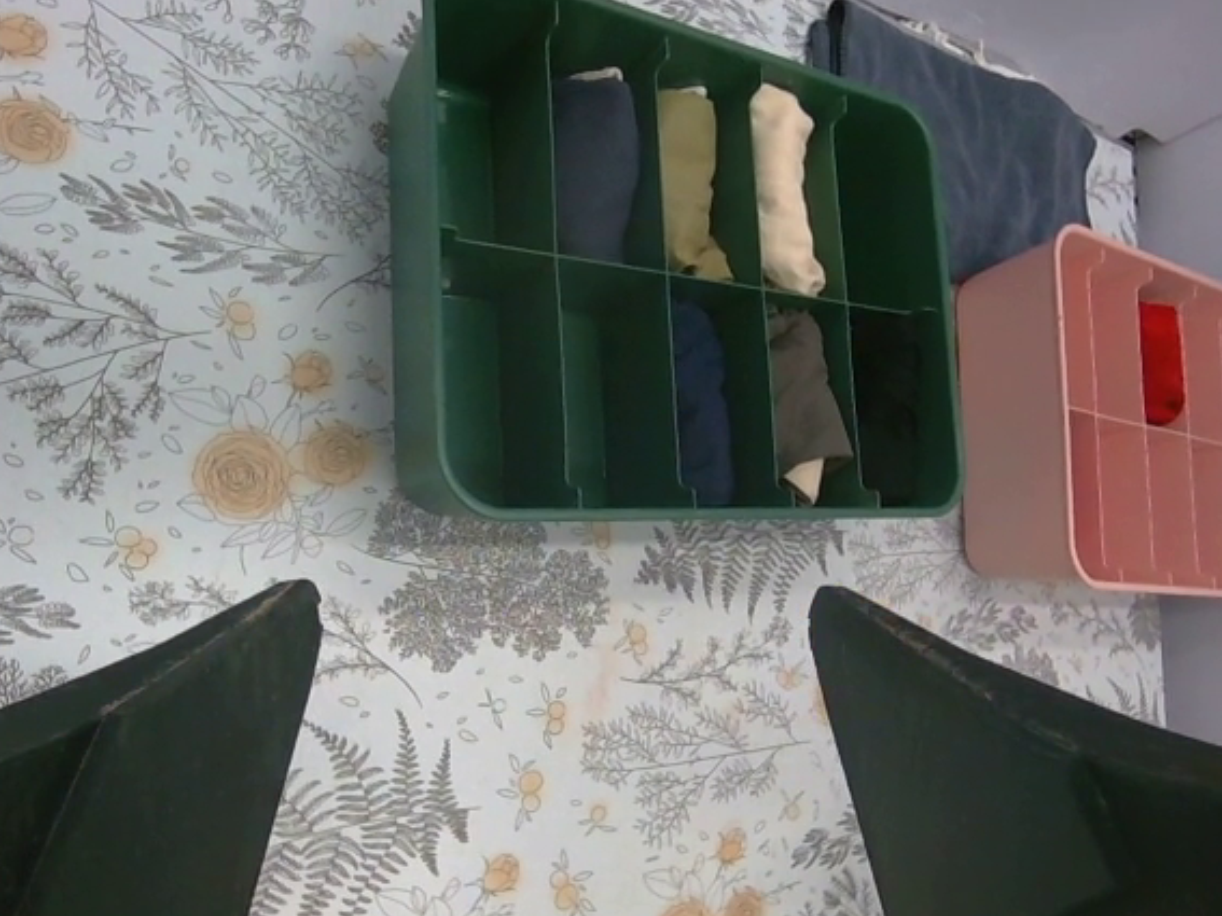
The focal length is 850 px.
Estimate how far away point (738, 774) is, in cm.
47.3
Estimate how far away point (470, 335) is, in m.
0.415
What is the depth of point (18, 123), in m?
0.334
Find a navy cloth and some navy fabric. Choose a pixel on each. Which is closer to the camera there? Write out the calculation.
Navy cloth: pixel (595, 113), depth ≈ 39.0 cm
Navy fabric: pixel (1011, 145), depth ≈ 62.8 cm
Compare the depths: 39.0 < 62.8
Closer: navy cloth
